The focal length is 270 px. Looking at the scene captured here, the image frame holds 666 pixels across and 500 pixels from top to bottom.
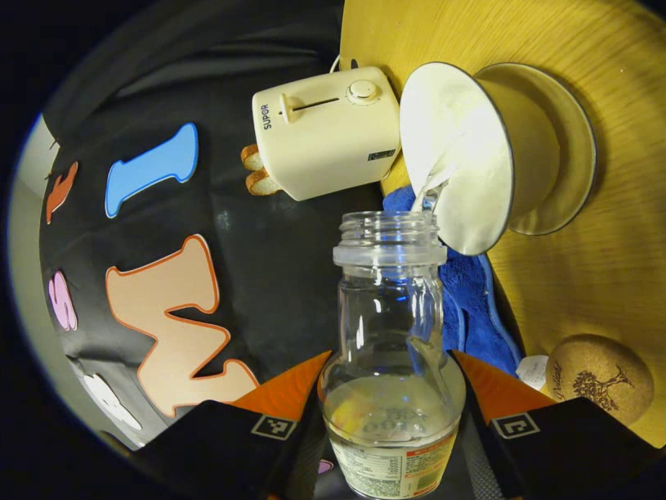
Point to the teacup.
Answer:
[479,164]

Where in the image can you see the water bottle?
(393,356)

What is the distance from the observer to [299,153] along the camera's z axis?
0.256m

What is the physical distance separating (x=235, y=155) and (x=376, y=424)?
1.772ft

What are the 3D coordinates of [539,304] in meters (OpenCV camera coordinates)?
(0.150, 0.048, 0.144)

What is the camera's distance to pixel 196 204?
47.6 cm

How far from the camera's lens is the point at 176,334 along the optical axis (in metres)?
0.424

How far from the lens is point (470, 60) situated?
0.116 m

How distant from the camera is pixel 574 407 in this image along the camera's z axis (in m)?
0.042

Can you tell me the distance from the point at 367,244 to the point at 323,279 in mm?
371

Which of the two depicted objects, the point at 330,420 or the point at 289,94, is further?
the point at 289,94

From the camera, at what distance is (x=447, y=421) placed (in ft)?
0.229

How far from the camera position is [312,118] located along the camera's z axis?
0.793 ft

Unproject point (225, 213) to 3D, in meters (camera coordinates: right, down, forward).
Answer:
(-0.207, -0.075, 0.466)

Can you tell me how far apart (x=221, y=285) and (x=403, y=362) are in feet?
1.420

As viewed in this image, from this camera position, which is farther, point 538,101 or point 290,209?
point 290,209

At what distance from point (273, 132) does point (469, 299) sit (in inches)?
10.65

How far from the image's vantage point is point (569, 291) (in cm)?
11.1

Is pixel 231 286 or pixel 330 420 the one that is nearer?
pixel 330 420
